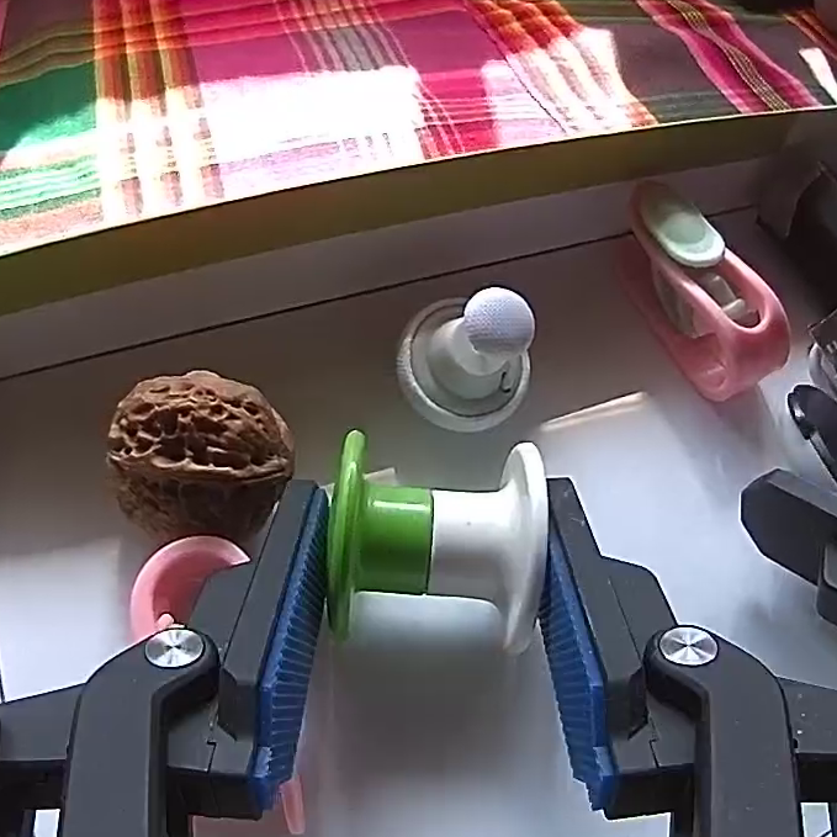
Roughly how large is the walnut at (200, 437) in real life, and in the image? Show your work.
Real size ≈ 2.6 cm
Edge pixels: (200, 371), (200, 533)
Apparent size = 533 - 371 = 162 px
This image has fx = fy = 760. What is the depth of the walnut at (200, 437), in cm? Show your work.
Depth = focal length · real size / apparent size = 760 · 2.6 / 162 = 12.2 cm
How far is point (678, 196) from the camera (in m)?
0.16
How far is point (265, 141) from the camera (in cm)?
19.5
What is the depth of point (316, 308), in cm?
16.1
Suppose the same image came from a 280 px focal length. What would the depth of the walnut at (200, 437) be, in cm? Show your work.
Depth = focal length · real size / apparent size = 280 · 2.6 / 162 = 4.5 cm
